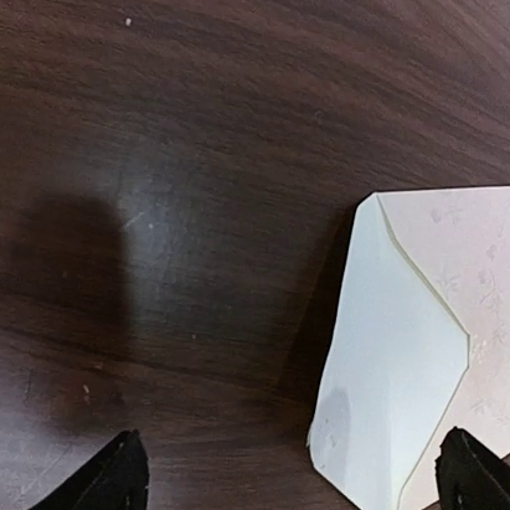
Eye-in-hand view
does the envelope fall within 20 cm of gripper tips
Format: JSON
Answer:
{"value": true}
